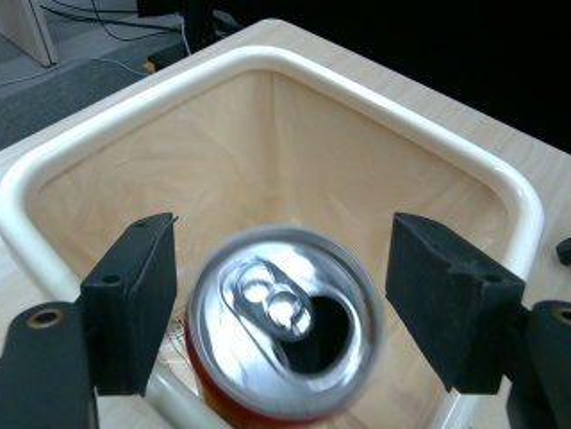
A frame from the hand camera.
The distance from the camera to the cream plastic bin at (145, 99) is 16.1cm.
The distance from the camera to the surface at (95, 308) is 6.6cm.
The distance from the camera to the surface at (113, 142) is 15.5cm.
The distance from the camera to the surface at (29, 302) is 24.5cm.
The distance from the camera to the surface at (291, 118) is 21.8cm.
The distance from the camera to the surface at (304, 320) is 8.6cm.
